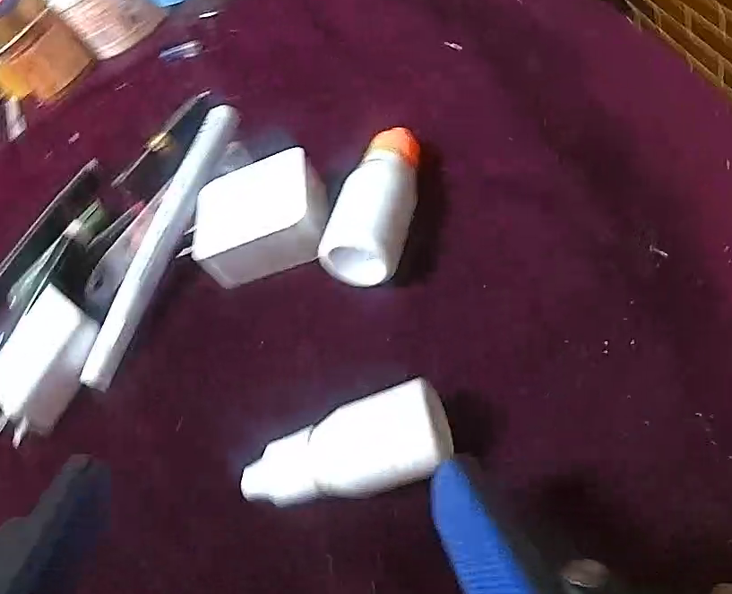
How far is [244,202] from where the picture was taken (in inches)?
8.63

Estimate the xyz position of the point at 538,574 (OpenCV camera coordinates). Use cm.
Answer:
(2.9, 4.3, 7.6)

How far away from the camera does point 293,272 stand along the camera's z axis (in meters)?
0.219

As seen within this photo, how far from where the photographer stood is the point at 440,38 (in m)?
0.267

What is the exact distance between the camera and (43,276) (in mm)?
247

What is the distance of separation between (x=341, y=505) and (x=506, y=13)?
8.56 inches

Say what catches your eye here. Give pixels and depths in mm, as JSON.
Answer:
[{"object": "orange cap", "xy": [396, 145], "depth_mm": 213}, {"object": "white adapter", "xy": [258, 218], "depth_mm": 210}]

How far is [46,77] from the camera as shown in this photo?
1.443 feet

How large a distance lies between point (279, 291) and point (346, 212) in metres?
0.046

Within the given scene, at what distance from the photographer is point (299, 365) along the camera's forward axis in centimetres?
19.5

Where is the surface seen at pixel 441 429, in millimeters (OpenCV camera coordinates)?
(21, 36, 147)

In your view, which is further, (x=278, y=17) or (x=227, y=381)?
(x=278, y=17)

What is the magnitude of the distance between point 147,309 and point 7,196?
0.868ft

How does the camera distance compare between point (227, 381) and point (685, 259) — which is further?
point (227, 381)

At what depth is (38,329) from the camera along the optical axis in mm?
225

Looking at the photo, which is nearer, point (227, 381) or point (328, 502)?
point (328, 502)

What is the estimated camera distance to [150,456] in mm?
196
